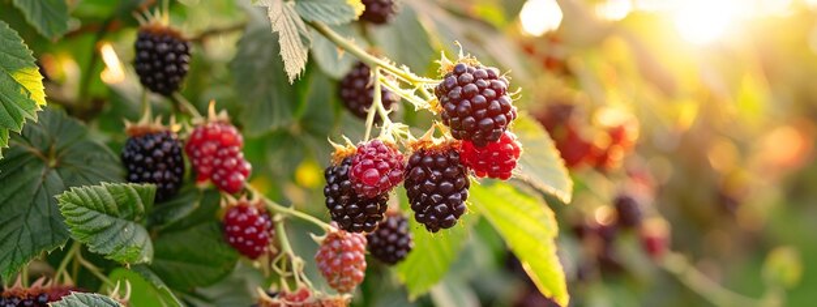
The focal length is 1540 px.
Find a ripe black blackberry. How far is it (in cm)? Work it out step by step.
Position in the image: (436, 186)
Edges: (435, 145), (439, 229)
Span in the image = √((439 - 435)² + (229 - 145)²) = 84 px
Actual span ≈ 2.3 cm
Distance = focal length × actual span / span in the image = 1540 × 2.3 / 84 = 42.2 cm
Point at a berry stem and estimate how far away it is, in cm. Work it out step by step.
Position in the image: (367, 55)
Edges: (307, 22), (437, 82)
Span in the image = √((437 - 307)² + (82 - 22)²) = 143 px
Actual span ≈ 4.3 cm
Distance = focal length × actual span / span in the image = 1540 × 4.3 / 143 = 46.3 cm
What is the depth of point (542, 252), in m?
0.522
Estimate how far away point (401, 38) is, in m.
0.554
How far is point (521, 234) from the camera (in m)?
0.525
